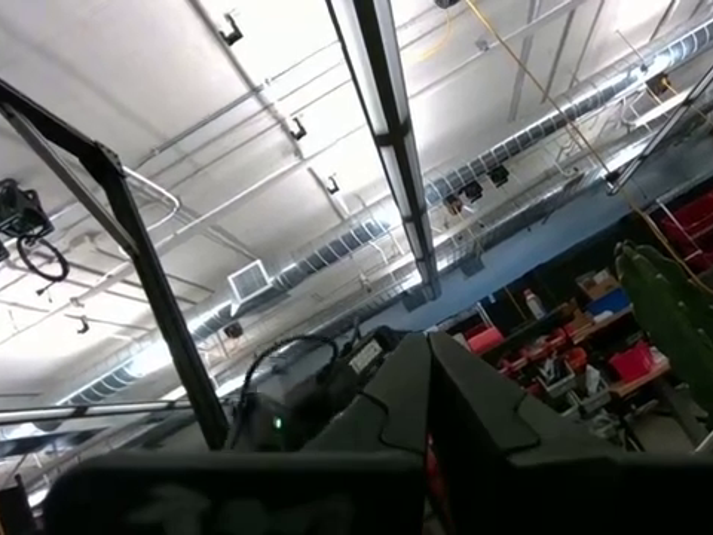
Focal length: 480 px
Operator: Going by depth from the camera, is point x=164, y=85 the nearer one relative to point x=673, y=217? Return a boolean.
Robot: true
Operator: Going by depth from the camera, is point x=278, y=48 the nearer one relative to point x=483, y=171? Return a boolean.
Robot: true
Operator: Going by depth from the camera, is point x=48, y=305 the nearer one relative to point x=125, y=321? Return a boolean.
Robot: true
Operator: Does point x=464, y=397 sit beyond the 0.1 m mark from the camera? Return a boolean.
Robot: false
